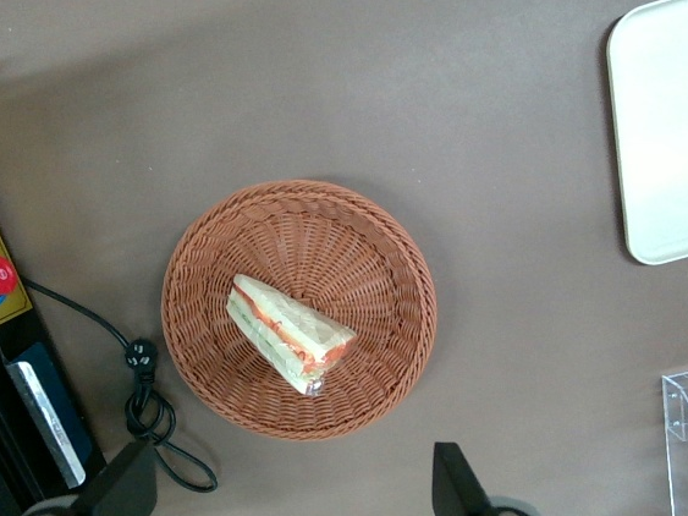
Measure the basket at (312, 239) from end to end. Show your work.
True size ~ 29.0 cm
Edge pixels: (161, 310), (435, 310)
Apparent size = 435 - 161 = 274 px
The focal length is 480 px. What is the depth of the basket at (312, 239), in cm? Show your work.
Distance from the camera = focal length * true size / apparent size = 480 * 29.0 / 274 = 50.8 cm
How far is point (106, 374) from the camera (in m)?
0.587
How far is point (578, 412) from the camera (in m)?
0.599
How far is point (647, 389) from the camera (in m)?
0.589
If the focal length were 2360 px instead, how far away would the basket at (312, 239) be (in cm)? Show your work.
Distance from the camera = focal length * true size / apparent size = 2360 * 29.0 / 274 = 249.8 cm
